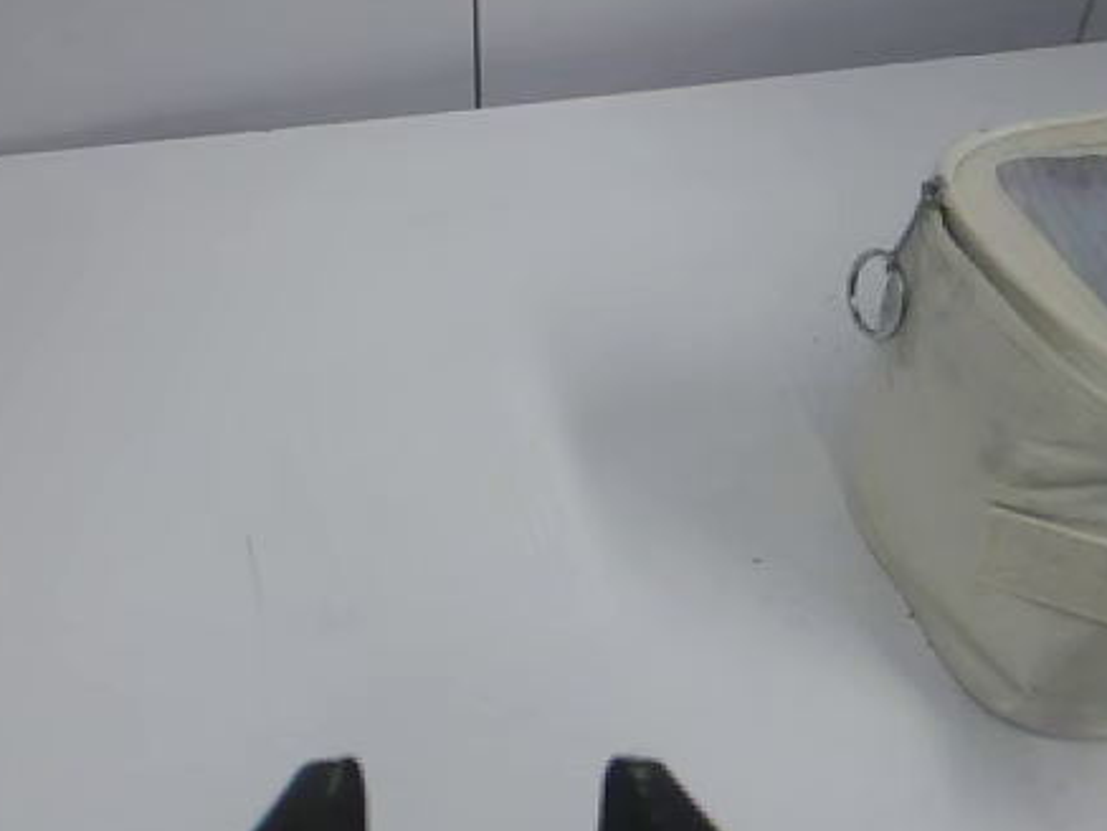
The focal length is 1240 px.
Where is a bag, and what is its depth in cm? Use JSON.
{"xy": [1057, 505], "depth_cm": 34.3}
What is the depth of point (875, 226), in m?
0.607
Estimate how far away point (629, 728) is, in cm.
41.5
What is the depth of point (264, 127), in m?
0.732
